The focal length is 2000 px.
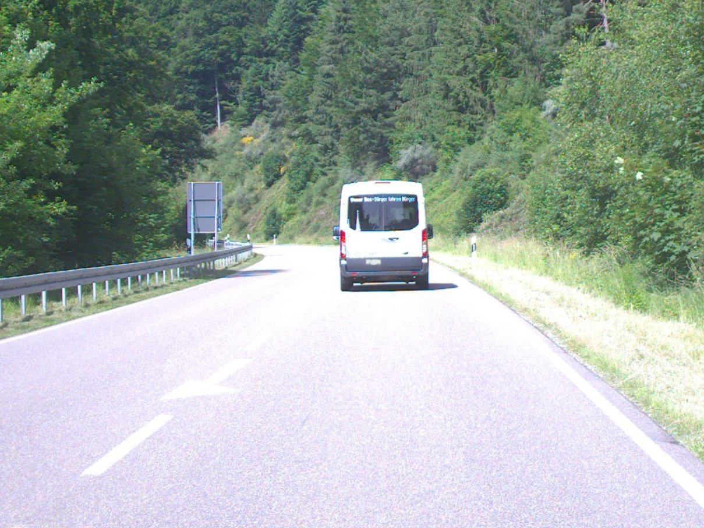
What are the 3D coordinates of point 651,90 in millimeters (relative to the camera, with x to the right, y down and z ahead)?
(5625, -3242, 37319)

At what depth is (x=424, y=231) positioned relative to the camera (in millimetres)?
43717

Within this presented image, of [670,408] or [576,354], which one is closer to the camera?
[670,408]

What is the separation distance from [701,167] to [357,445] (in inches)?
846

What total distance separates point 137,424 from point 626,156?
24765mm

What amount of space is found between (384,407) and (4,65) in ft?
90.0

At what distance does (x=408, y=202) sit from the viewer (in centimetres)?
4382

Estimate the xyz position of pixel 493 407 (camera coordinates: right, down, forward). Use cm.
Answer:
(117, 118, 1647)

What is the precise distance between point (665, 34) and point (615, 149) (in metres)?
2.61

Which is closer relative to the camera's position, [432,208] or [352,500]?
[352,500]

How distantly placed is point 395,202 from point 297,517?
1321 inches

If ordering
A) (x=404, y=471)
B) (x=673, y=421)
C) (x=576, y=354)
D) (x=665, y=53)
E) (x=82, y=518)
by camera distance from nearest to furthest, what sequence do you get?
1. (x=82, y=518)
2. (x=404, y=471)
3. (x=673, y=421)
4. (x=576, y=354)
5. (x=665, y=53)

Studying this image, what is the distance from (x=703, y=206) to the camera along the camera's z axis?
3559 centimetres

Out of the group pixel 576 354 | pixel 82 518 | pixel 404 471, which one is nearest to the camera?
pixel 82 518

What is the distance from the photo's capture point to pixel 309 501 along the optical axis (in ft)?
36.1

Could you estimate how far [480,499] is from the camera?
36.4 feet

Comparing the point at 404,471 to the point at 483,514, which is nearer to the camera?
the point at 483,514

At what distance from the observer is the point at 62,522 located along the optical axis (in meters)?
10.3

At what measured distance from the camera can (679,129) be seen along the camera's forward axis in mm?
36023

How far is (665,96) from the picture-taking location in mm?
37555

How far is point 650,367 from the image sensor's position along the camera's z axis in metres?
20.0

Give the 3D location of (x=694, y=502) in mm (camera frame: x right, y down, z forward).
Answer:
(1894, 1309, 10965)

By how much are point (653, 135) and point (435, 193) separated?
713 centimetres
